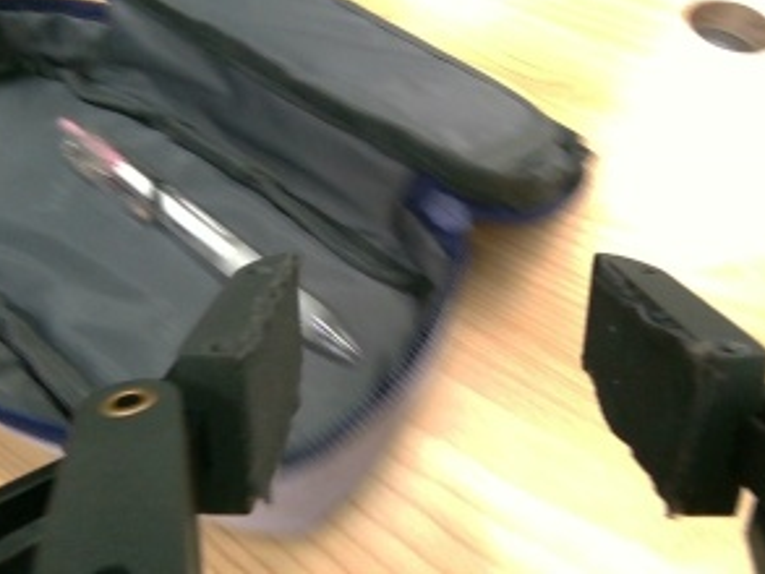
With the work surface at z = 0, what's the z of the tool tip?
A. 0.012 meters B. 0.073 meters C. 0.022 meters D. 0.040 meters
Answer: B
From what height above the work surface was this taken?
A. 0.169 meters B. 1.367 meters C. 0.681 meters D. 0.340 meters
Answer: A
